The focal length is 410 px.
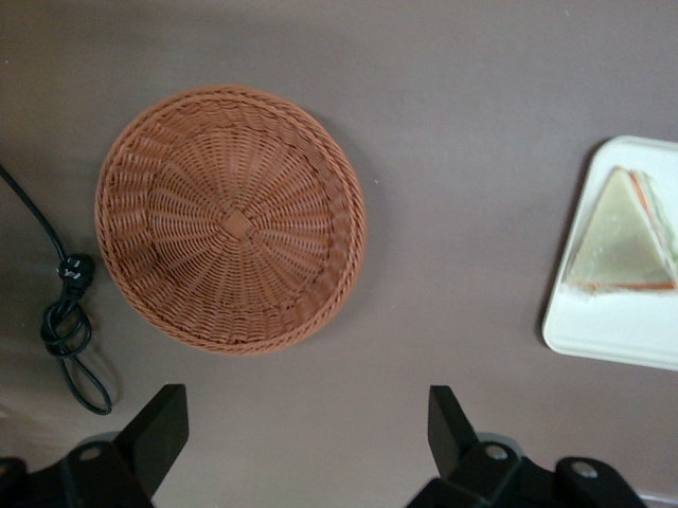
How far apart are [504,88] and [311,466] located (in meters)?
0.546

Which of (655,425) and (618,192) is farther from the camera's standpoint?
(655,425)

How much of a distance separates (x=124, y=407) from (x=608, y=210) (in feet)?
2.203

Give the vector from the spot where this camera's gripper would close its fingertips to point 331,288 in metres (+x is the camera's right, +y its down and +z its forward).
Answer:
(0.000, -0.020, 0.300)

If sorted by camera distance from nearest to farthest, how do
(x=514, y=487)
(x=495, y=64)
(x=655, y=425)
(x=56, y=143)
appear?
(x=514, y=487) < (x=495, y=64) < (x=56, y=143) < (x=655, y=425)

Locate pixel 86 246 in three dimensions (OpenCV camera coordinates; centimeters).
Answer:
(-31.7, -1.7, 50.6)

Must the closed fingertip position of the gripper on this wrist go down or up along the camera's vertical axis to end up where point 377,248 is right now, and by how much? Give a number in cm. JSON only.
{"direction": "up", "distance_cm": 6.6}

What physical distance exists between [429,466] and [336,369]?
0.199 meters

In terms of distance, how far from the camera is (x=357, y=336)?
1.730ft

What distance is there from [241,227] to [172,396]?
363 mm

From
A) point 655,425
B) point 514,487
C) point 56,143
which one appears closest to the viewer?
point 514,487

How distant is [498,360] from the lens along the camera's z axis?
0.531 metres

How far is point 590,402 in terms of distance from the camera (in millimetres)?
542

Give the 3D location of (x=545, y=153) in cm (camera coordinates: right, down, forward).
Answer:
(23.0, -12.0, 46.4)

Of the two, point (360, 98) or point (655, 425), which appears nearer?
point (360, 98)

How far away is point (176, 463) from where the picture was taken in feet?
1.922

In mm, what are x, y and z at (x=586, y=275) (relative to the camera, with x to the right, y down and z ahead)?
(296, 20, 495)

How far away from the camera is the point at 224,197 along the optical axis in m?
0.475

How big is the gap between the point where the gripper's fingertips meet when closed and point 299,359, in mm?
385

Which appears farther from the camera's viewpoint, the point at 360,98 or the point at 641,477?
the point at 641,477

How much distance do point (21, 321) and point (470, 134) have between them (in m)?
0.610

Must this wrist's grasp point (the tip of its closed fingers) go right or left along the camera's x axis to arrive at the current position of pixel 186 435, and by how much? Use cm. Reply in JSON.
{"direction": "left", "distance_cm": 4.4}

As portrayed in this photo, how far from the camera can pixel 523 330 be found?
0.519 m

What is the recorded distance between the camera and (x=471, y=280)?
50.5 centimetres

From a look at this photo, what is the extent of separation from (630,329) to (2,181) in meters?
0.789

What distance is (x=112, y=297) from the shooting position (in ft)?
1.716

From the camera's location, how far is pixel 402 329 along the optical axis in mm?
524
